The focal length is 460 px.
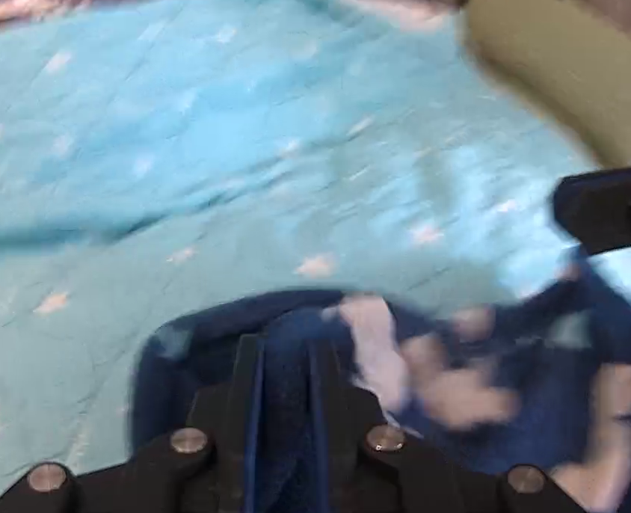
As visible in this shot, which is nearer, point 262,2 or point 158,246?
point 158,246

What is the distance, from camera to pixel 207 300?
0.925 feet

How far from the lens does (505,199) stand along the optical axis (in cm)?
41.1

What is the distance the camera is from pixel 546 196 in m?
0.458

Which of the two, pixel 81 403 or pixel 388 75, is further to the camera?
pixel 388 75

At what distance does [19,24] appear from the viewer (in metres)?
0.382

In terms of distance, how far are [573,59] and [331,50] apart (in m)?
0.572

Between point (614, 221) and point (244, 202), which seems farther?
point (244, 202)

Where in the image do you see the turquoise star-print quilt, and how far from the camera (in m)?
(96,184), 0.381 m

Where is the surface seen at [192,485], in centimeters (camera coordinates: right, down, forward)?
(-2.0, 3.8, 6.8)

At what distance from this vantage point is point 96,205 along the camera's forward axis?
37.2 cm

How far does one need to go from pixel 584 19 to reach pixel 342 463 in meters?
1.086

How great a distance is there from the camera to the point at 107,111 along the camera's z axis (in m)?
0.403

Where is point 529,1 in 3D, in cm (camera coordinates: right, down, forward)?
(50.7, -58.2, 86.8)

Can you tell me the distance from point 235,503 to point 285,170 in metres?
0.411

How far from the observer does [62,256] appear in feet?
1.103

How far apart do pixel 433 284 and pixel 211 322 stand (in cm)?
15.8

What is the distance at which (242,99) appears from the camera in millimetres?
495
